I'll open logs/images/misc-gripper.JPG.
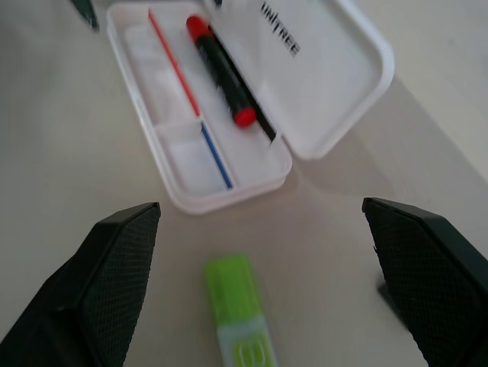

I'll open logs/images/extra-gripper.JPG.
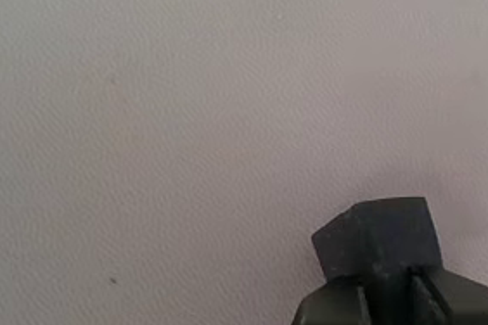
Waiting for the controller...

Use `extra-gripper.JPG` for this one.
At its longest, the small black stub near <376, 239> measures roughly 1.9 centimeters.
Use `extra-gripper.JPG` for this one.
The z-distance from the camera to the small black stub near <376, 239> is 9.4 centimeters.
